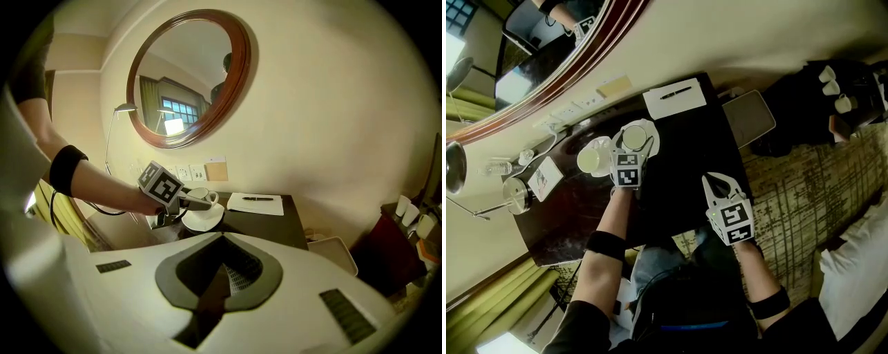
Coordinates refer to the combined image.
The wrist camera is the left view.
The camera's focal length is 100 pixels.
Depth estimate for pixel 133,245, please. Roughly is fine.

I'd estimate 25 cm.

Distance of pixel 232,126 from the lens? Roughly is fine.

Around 38 cm.

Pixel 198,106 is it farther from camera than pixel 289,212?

yes

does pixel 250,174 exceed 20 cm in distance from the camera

yes

